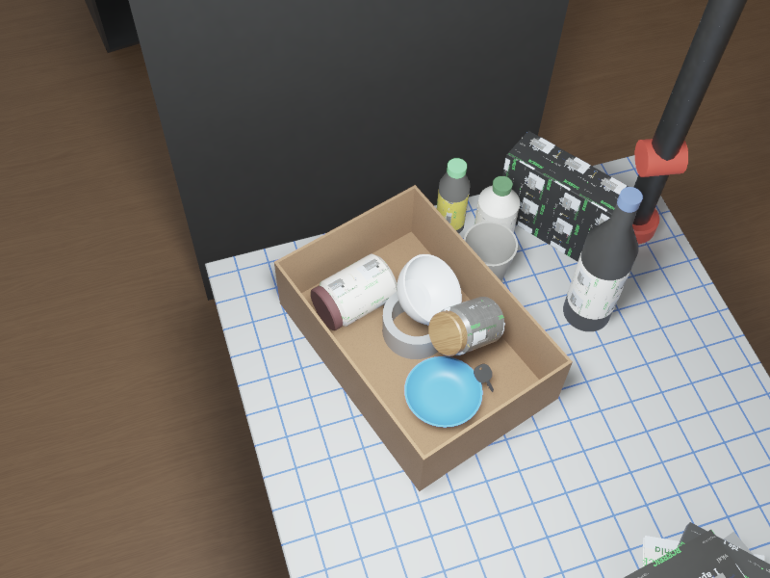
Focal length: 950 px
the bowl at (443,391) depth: 144 centimetres
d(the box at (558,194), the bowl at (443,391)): 36 centimetres
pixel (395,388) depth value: 145 centimetres
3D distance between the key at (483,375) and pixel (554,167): 34 centimetres
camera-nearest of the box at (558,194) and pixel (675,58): The box at (558,194)
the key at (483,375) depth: 143 centimetres
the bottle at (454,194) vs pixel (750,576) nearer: Pixel (750,576)
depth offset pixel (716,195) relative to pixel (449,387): 104 centimetres
